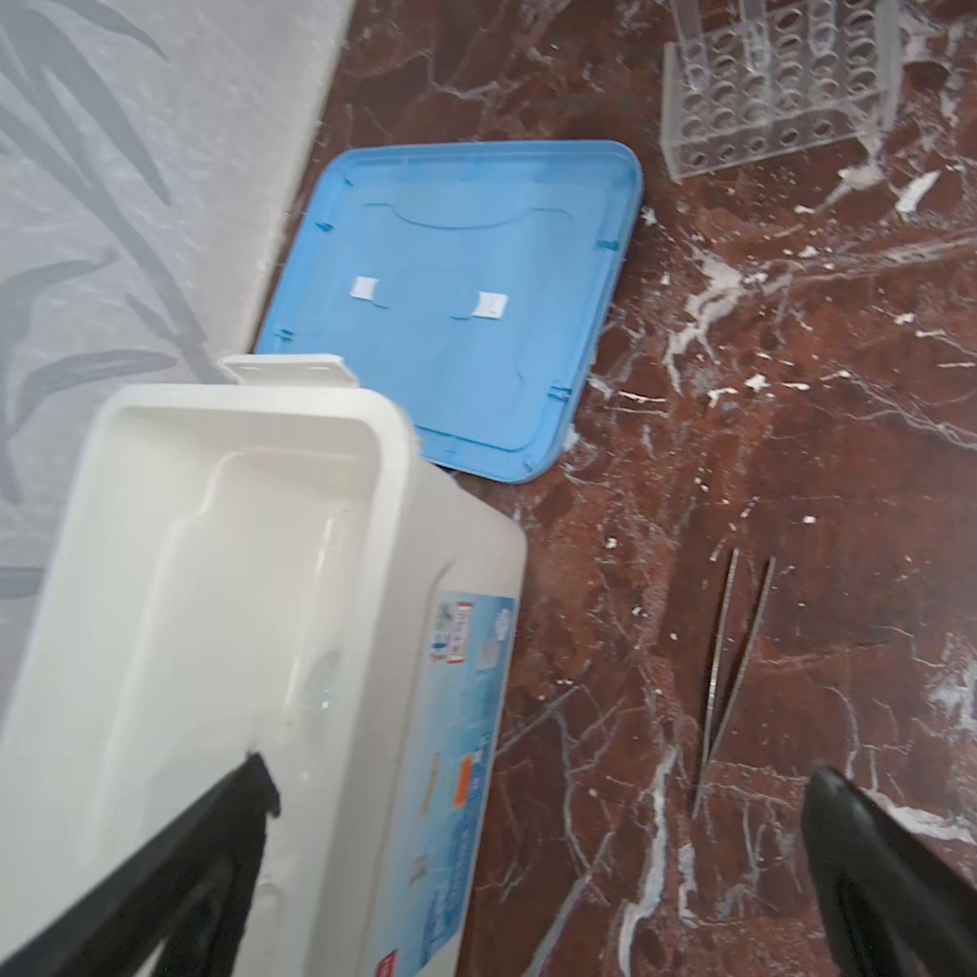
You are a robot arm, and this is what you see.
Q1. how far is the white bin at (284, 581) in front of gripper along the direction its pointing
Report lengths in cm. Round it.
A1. Approx. 29 cm

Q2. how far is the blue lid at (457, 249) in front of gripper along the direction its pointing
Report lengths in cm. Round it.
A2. Approx. 43 cm

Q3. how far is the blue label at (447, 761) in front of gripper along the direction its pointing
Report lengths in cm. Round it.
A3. Approx. 14 cm

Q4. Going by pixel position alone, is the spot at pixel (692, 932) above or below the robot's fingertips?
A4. Below

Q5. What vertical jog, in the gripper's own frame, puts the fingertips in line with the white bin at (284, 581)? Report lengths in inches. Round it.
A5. 6 in down

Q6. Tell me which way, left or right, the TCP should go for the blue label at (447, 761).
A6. Left

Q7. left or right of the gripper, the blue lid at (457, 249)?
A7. Left

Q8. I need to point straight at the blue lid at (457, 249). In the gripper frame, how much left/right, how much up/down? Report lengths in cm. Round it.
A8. 6 cm left / 5 cm up

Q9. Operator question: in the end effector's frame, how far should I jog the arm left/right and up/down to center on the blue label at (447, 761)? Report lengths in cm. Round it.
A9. 4 cm left / 16 cm down

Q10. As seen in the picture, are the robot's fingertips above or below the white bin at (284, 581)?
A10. Below

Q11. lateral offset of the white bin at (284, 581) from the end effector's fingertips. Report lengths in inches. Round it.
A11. 7 in left

